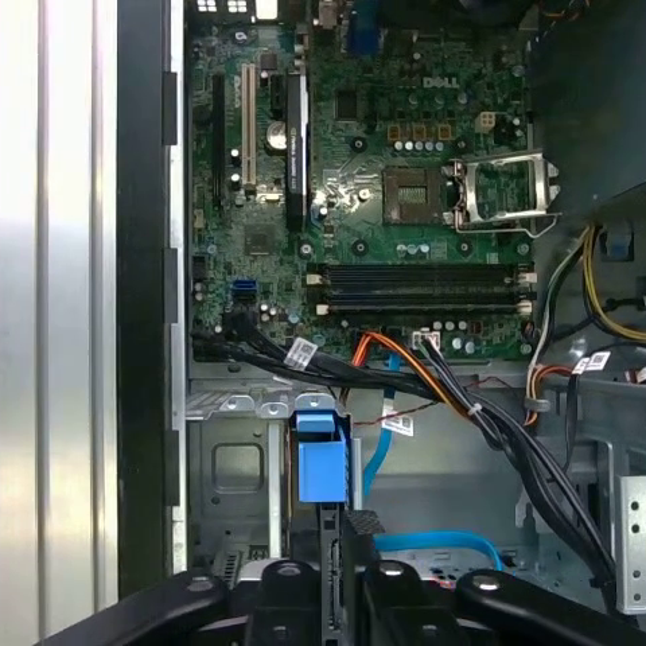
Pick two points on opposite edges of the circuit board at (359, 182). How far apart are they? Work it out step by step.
Real span: about 19.9 cm
Endpoints: (357, 330), (361, 57)
Span in the image = sqrt((361 - 357)^2 + (330 - 57)^2) = 273 px
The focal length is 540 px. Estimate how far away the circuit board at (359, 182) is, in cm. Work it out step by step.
Distance from the camera = focal length * real span / span in the image = 540 * 19.9 / 273 = 39.4 cm
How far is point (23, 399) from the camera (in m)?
0.386
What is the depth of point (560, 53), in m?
0.353
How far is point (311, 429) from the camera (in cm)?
23.6
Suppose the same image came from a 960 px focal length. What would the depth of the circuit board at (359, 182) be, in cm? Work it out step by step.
Distance from the camera = focal length * real span / span in the image = 960 * 19.9 / 273 = 70.0 cm
